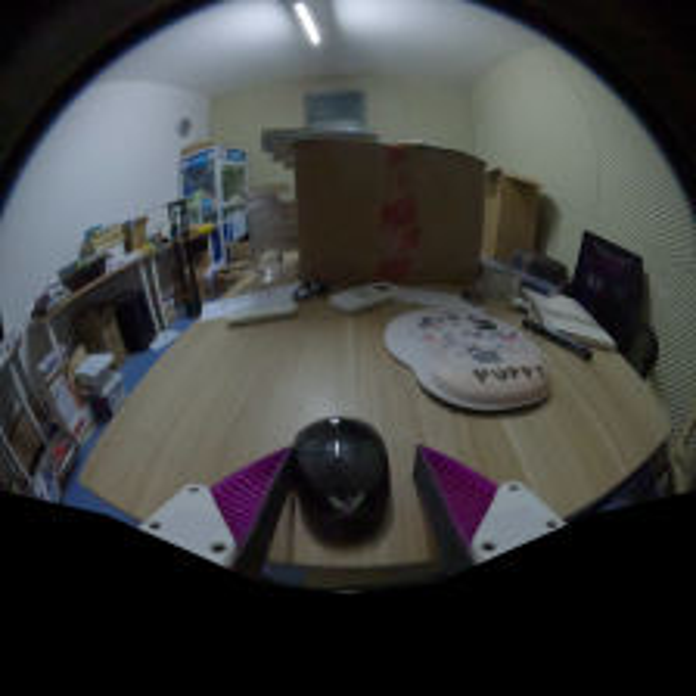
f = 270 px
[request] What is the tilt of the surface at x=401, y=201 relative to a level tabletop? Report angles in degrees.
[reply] 90°
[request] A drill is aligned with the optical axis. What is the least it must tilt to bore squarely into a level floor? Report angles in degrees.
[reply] 59°
